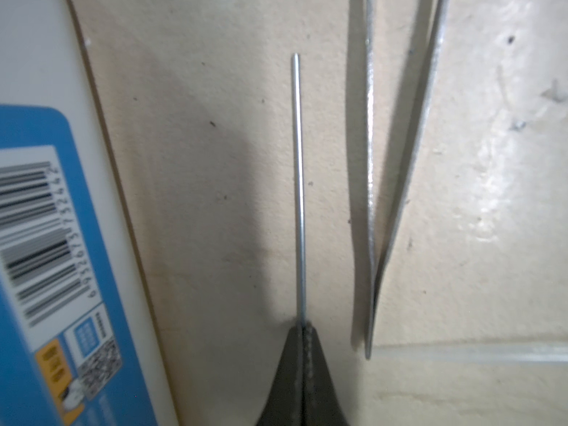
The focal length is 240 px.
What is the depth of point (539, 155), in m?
0.067
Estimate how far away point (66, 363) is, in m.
0.070
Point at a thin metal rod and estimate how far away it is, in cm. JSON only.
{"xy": [297, 187], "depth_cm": 8.2}
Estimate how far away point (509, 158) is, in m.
0.068
